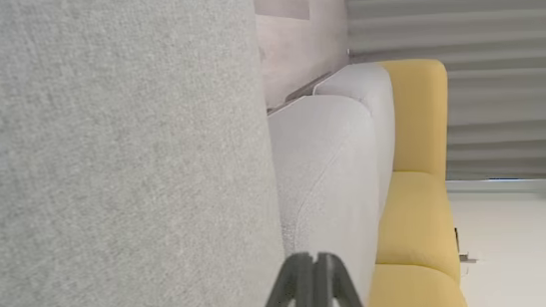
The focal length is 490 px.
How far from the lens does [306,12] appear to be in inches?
89.80

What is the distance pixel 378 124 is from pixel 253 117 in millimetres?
1517

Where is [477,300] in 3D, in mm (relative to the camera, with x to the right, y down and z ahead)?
(873, 623, 1959)

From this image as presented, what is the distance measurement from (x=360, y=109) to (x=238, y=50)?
4.062ft

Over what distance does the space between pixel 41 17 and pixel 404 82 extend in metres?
2.799

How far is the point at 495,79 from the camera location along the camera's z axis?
342.1 centimetres

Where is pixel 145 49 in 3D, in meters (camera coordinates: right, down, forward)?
(-0.050, -0.040, 0.205)

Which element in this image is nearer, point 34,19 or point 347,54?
point 34,19

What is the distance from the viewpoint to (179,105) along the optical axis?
22.8cm

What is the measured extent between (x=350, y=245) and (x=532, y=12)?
10.042 feet

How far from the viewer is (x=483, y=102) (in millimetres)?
3479

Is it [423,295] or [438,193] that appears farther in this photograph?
[438,193]

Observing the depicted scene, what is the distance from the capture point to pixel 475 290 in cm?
204.8

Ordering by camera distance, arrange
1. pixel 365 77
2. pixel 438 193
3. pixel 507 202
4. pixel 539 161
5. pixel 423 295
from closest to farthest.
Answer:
1. pixel 423 295
2. pixel 365 77
3. pixel 438 193
4. pixel 507 202
5. pixel 539 161

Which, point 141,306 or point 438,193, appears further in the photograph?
point 438,193

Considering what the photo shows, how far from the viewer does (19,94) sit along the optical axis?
0.465 feet

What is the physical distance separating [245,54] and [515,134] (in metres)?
3.596

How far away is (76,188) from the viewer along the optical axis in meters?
0.158

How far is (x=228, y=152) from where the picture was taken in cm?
28.3

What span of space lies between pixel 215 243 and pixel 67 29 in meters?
0.129

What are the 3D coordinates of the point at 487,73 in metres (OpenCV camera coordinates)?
(1.504, -0.563, 3.432)

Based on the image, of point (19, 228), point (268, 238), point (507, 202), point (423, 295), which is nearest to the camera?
point (19, 228)

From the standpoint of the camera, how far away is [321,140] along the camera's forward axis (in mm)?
999
